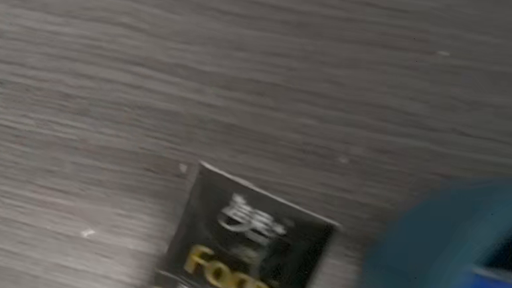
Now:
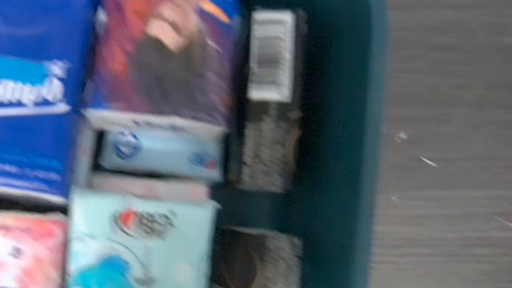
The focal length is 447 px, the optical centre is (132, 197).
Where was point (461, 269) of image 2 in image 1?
out of view
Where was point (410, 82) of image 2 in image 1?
out of view
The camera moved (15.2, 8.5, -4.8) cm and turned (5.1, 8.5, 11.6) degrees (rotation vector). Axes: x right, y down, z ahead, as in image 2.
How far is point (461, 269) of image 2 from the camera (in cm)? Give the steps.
Same point in image 1: out of view, so can't triangulate
Estimated depth: about 21.9 cm
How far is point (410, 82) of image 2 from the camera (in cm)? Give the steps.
Same point in image 1: out of view, so can't triangulate
Estimated depth: about 21.8 cm
